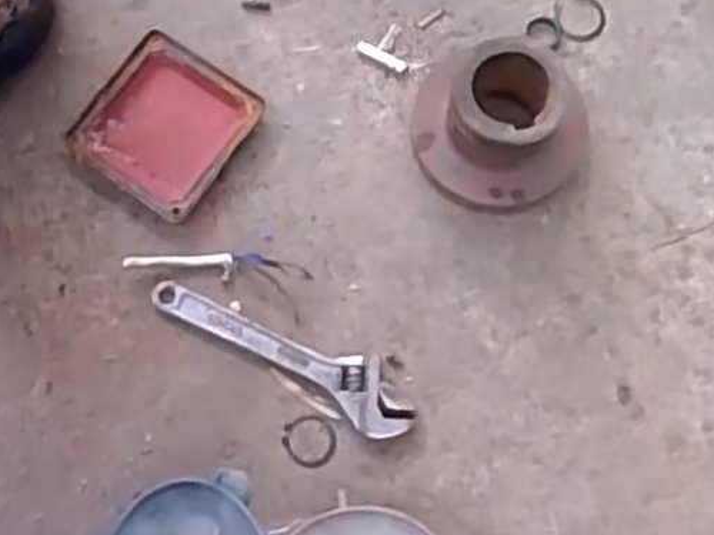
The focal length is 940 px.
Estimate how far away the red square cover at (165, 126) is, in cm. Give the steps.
Edge pixels: (211, 65), (113, 194)
Real size across the view ≈ 11.9 cm
Size in pixels = √((211 - 113)² + (194 - 65)²) = 162 px
Distance from the camera = focal length · real size / size in pixels = 940 · 11.9 / 162 = 69.0 cm
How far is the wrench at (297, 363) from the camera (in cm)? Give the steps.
Edge pixels: (166, 280), (412, 429)
Real size across the view ≈ 19.5 cm
Size in pixels = √((412 - 166)² + (429 - 280)²) = 288 px
Distance from the camera = focal length · real size / size in pixels = 940 · 19.5 / 288 = 63.6 cm
